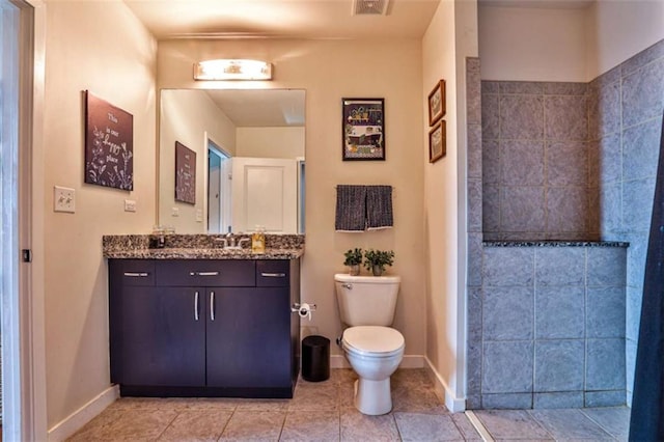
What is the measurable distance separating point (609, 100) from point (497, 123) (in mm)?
610

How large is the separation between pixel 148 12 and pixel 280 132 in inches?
43.1

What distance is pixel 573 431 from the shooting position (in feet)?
5.41

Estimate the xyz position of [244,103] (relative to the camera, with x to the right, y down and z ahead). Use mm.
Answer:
(-648, -870, 2484)

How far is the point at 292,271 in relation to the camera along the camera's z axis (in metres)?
2.03

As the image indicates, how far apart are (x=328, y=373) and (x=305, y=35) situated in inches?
92.7

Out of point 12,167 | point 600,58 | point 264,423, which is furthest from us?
point 600,58

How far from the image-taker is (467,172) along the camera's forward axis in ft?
6.01

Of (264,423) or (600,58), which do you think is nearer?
(264,423)

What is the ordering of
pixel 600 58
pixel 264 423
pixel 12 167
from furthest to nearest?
pixel 600 58
pixel 264 423
pixel 12 167

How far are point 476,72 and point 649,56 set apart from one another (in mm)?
847

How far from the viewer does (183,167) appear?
2500 mm

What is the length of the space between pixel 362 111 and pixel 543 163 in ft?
4.06

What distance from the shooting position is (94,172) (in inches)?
71.1

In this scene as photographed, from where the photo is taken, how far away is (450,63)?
190cm

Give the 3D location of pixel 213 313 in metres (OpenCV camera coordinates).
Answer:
(-0.68, 0.53, 1.94)

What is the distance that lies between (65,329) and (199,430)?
0.82 m

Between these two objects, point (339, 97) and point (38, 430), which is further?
point (339, 97)

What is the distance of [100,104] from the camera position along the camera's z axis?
6.07ft

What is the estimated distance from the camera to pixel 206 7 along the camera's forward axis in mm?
2107

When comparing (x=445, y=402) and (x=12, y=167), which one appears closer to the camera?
(x=12, y=167)

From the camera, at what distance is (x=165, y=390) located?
1.97 meters

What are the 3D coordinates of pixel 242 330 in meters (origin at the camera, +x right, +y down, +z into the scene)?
(-0.51, 0.63, 1.92)
